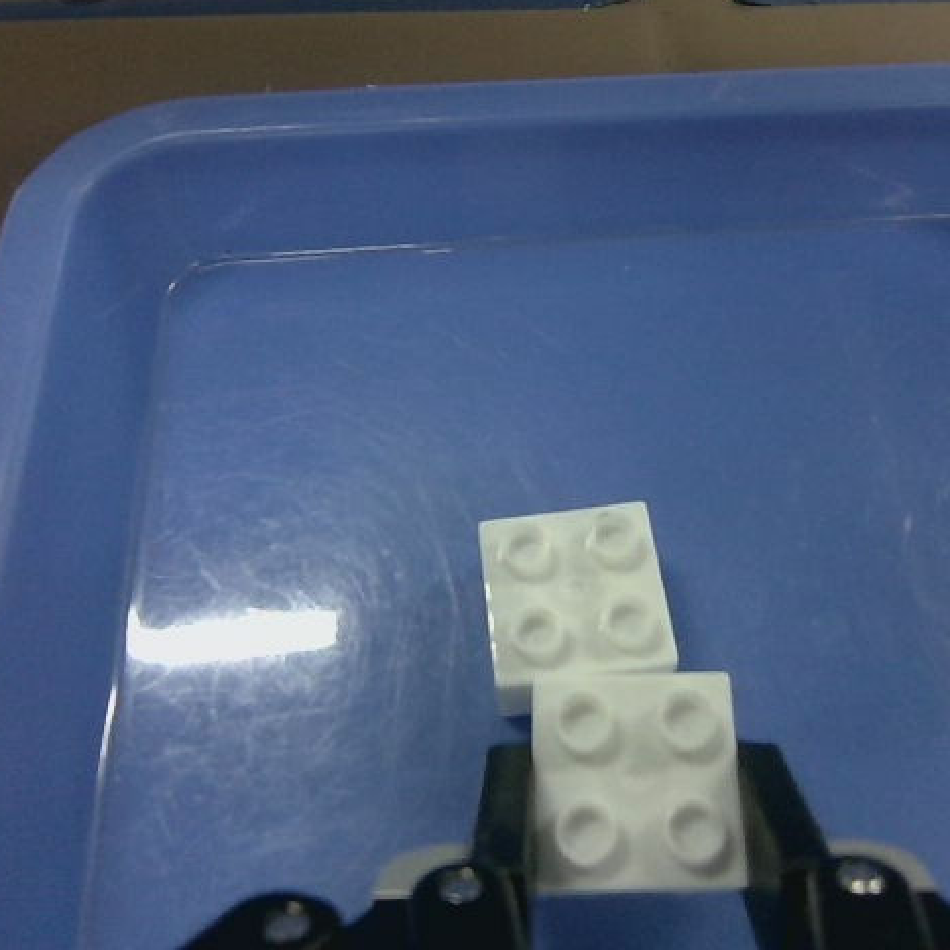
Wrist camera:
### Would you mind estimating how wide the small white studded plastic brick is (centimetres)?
3.2 cm

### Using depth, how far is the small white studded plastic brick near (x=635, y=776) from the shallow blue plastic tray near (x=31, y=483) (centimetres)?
12.0 cm

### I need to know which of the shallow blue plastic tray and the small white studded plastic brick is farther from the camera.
the shallow blue plastic tray

